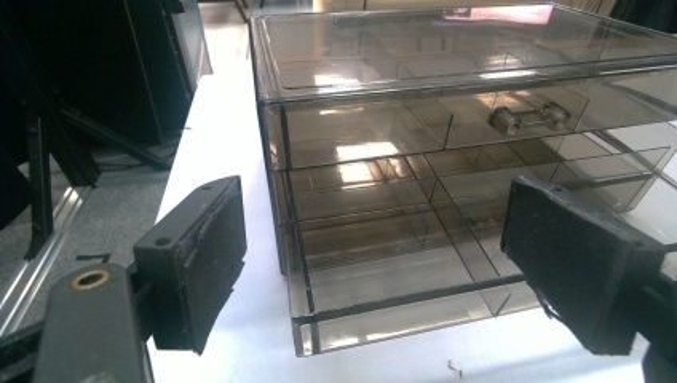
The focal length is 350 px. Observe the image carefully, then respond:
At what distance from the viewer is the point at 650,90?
0.530ft

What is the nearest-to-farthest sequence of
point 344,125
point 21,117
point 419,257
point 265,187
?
1. point 344,125
2. point 419,257
3. point 265,187
4. point 21,117

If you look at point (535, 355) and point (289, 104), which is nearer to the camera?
point (289, 104)

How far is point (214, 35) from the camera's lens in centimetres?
250.1

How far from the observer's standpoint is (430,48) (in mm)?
181

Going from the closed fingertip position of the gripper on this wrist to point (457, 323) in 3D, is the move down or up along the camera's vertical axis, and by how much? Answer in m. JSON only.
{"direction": "down", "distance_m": 0.044}

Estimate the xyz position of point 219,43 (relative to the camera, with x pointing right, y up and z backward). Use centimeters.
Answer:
(-82.9, 103.9, -243.0)

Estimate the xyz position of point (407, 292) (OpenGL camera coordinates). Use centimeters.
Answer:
(3.8, -5.4, -18.2)

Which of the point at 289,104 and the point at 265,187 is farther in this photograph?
the point at 265,187

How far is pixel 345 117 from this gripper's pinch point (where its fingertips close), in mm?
45

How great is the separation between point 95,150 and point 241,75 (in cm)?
125.4

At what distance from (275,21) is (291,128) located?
0.123 m

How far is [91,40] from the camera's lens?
1112mm

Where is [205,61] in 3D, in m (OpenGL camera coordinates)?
(-0.702, 0.691, -1.836)

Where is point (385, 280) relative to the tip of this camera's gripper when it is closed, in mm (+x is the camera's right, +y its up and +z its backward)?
(16, -42, -75)

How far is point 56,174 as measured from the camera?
1.331m

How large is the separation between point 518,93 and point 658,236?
0.533ft

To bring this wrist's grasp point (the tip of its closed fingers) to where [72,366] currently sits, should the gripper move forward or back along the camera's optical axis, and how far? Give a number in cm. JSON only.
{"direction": "back", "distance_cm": 6.7}

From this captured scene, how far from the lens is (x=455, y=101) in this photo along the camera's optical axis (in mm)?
146

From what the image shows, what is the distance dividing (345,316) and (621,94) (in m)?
0.164

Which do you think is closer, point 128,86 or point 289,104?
point 289,104

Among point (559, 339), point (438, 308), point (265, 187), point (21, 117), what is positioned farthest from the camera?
point (21, 117)

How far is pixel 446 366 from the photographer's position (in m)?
0.153

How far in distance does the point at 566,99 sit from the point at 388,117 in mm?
84

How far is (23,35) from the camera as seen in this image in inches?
41.36

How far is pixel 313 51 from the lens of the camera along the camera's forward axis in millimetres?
174

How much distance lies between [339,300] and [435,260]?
0.062m
